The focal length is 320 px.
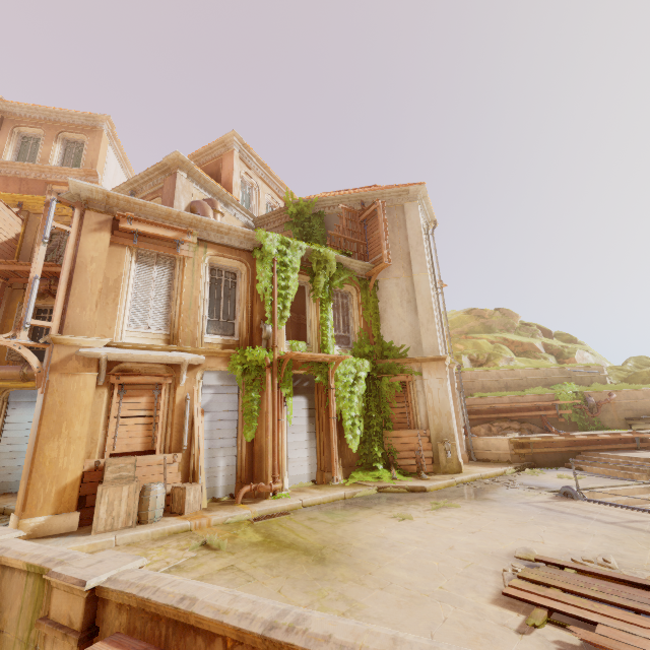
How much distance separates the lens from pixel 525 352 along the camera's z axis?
26719 millimetres

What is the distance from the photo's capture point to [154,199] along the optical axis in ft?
47.0

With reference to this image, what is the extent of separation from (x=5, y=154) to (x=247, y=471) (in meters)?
22.5

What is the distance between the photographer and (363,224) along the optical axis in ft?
52.1

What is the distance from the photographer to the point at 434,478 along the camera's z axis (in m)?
11.5

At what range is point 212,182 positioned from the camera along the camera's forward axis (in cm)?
1486

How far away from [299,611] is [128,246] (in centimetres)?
1082

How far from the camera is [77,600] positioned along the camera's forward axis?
2668 millimetres

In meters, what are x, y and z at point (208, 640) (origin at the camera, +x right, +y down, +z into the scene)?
(-0.77, 2.09, 2.16)

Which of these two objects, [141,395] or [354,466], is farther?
[354,466]

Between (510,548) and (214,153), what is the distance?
20350 millimetres

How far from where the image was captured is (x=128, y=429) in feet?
29.5

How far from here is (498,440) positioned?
47.7 feet

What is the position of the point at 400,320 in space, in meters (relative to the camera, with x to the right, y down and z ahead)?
(3.40, -0.21, 14.62)

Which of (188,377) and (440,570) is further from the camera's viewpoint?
(188,377)

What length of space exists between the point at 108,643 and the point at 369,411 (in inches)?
453

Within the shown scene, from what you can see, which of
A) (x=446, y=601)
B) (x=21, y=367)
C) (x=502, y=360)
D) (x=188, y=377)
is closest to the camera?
(x=446, y=601)

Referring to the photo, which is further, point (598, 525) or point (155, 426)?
point (155, 426)

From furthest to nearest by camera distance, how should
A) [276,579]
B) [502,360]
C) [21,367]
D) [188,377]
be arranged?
[502,360]
[21,367]
[188,377]
[276,579]

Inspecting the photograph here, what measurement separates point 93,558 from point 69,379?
668cm

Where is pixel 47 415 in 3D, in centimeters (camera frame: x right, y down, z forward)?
(-666, 218, 779)

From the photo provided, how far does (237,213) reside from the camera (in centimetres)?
1678

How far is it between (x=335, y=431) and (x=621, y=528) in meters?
7.81
